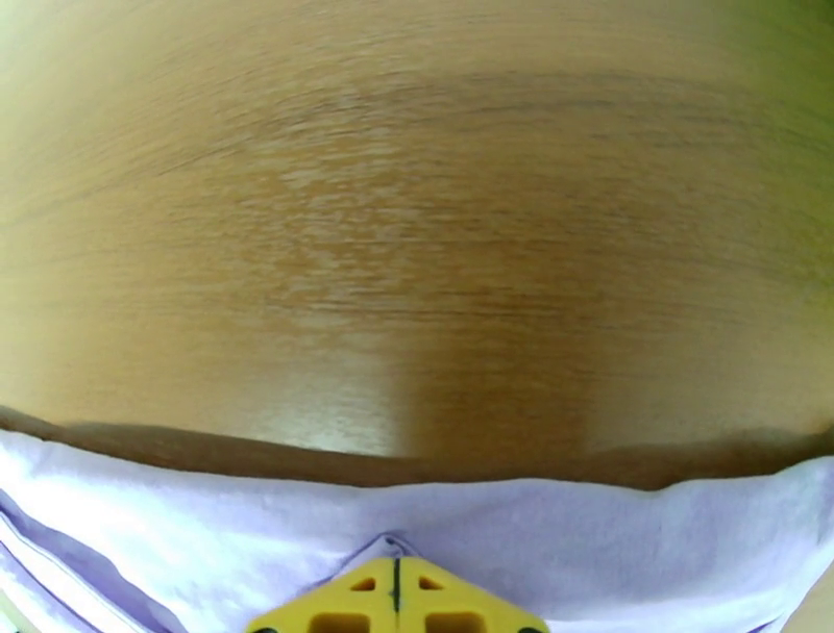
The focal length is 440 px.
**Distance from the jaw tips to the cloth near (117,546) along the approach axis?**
about 0.011 m

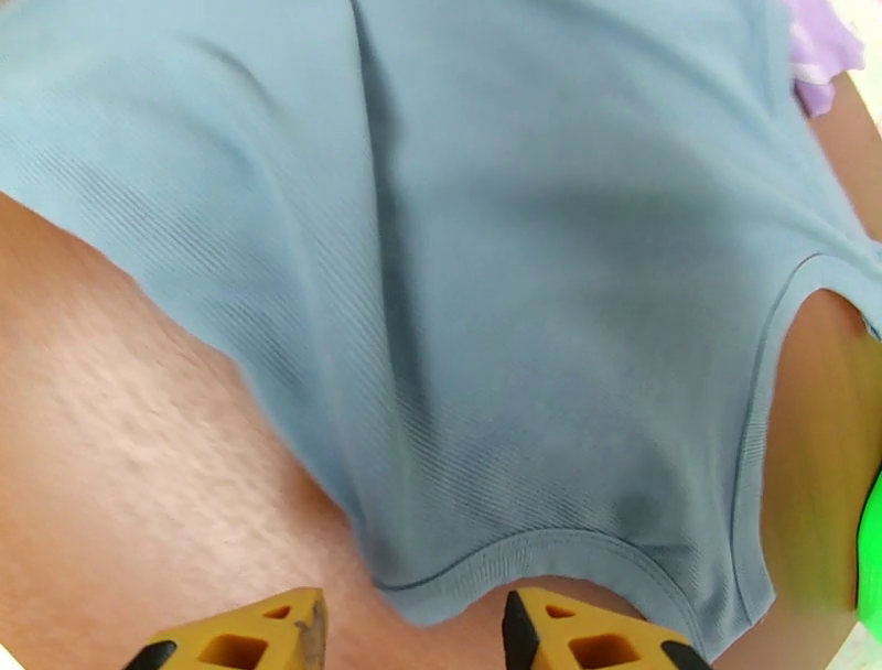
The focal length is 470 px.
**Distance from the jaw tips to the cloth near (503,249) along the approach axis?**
about 0.074 m

